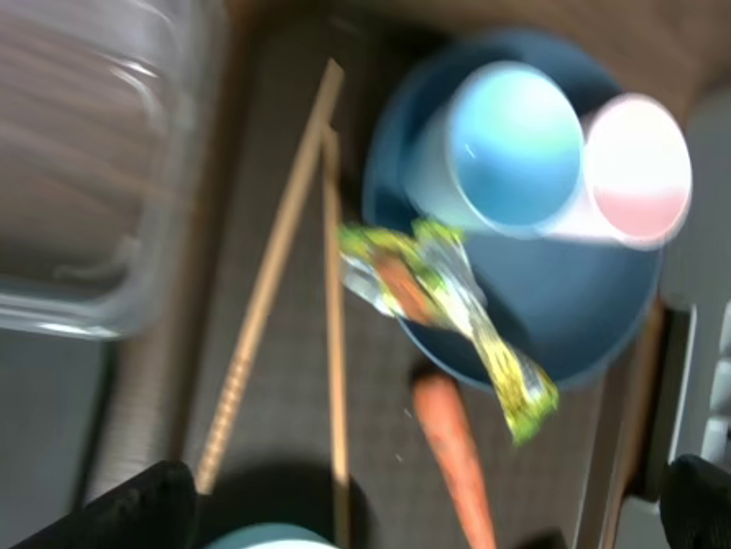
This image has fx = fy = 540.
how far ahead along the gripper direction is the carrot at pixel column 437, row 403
18.0 cm
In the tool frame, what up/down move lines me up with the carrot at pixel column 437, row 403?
down by 11.9 cm
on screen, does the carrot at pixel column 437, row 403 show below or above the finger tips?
above
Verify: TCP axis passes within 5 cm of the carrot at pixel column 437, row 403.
nope
